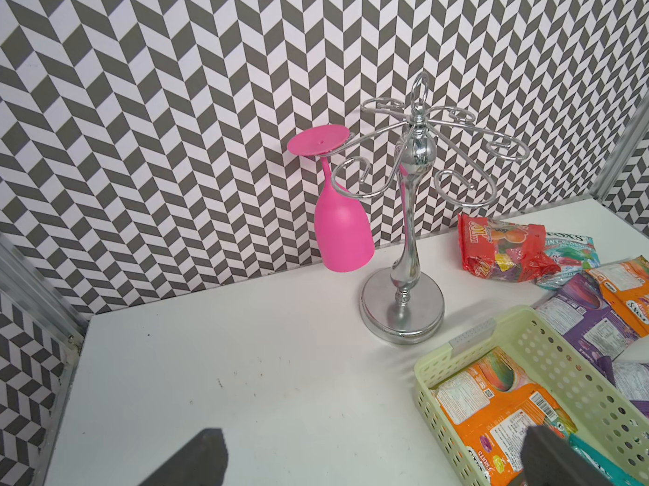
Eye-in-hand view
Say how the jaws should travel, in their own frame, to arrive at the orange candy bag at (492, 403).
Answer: 18.4 centimeters to the right, then 27.8 centimeters down, then 24.2 centimeters forward.
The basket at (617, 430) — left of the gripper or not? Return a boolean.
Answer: False
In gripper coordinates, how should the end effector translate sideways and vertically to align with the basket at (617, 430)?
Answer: 31.0 centimeters to the right, then 25.7 centimeters down.
